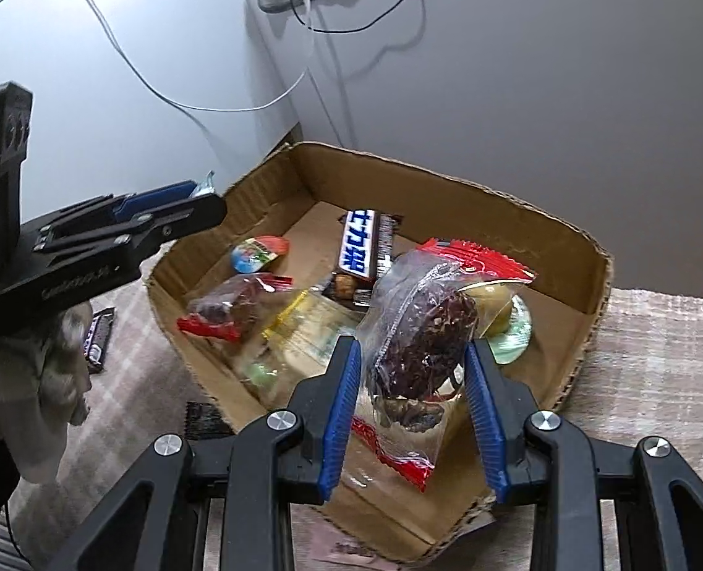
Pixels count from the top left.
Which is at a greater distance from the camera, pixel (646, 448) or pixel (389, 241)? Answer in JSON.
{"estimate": "pixel (389, 241)"}

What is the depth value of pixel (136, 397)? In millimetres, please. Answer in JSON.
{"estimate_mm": 282}

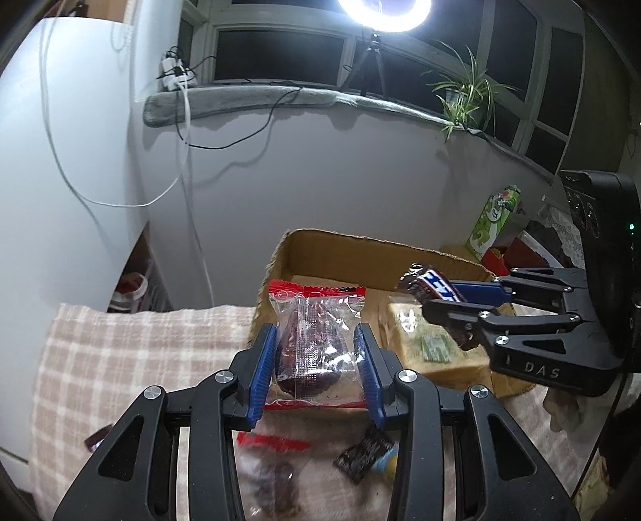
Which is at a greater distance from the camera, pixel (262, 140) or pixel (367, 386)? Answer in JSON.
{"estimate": "pixel (262, 140)"}

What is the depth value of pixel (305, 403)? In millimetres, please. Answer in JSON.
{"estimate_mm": 98}

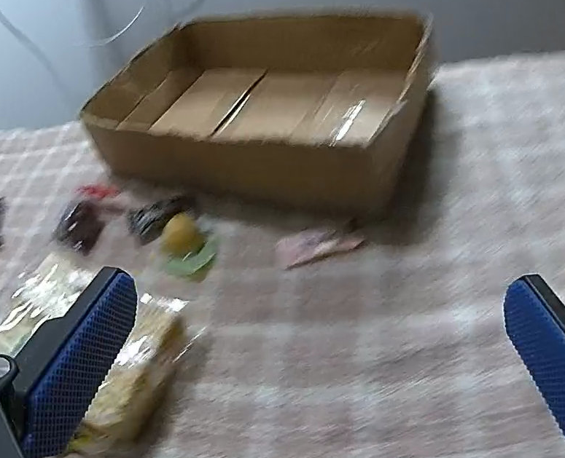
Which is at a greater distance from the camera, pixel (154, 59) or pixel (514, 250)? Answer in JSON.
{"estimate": "pixel (154, 59)"}

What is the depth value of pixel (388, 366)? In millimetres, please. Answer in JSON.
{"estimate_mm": 208}

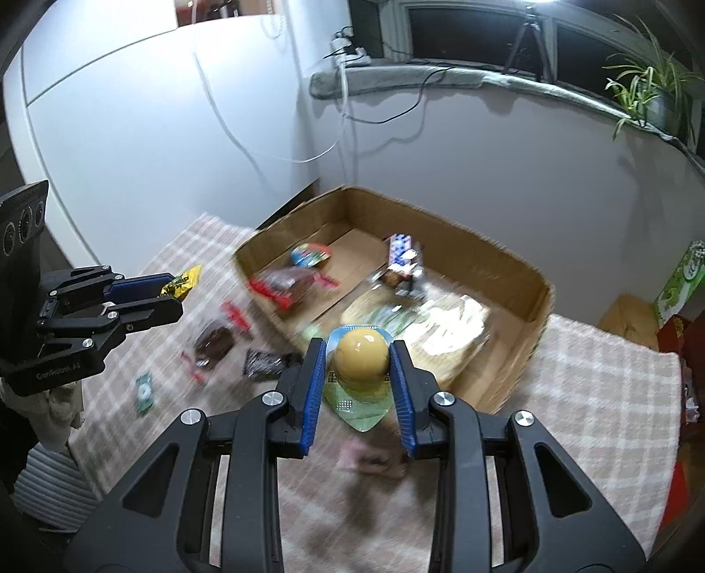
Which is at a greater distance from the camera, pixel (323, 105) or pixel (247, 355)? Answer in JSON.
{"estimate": "pixel (323, 105)"}

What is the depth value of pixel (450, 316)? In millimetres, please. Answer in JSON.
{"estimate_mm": 197}

